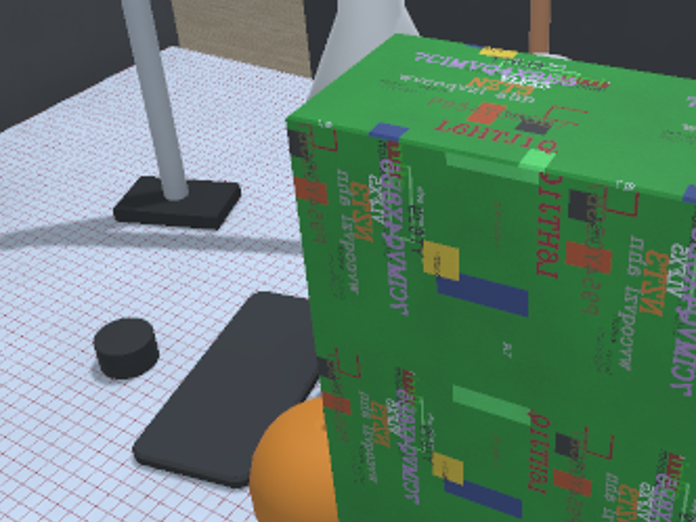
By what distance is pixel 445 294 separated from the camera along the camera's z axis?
0.256 m

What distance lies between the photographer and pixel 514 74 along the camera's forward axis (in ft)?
0.856

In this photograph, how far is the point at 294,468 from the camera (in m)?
0.446

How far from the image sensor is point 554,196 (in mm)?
221

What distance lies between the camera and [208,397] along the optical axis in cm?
58.2

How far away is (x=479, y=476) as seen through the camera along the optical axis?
29.0cm

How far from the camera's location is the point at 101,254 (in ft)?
2.403

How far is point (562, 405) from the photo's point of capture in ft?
0.840
